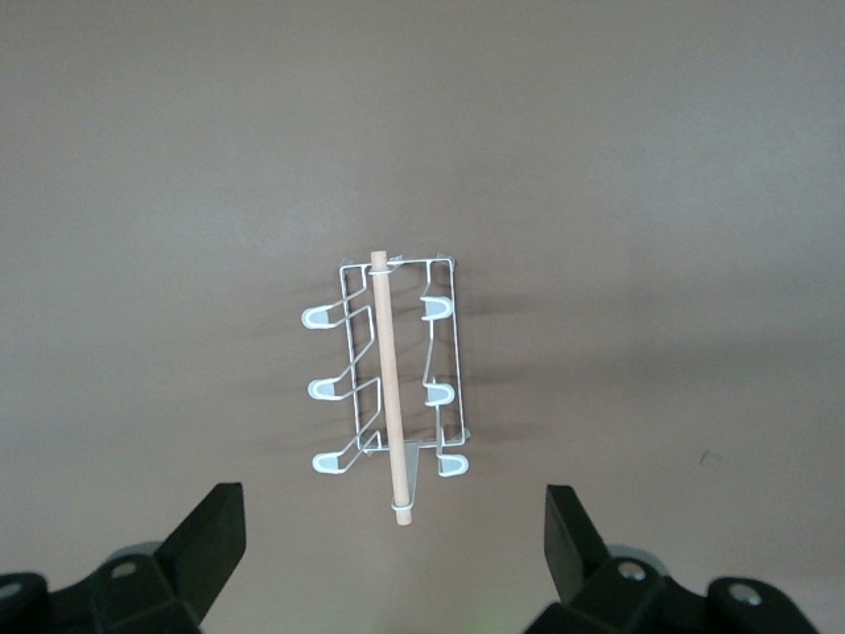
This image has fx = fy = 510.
(1) Determine the lateral and vertical displacement of the end effector required to align it with the wooden rod at column 379, row 256 in the tool frame. Give it in centimeters. No need to be exact. Return JSON. Count right and down as positive.
Solution: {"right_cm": -3, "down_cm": -9}
(2) Estimate how much forward motion is left before the fingertips draw even with the wooden rod at column 379, row 256. Give it in centimeters. No need to be exact. Return JSON.
Solution: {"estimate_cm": 28}
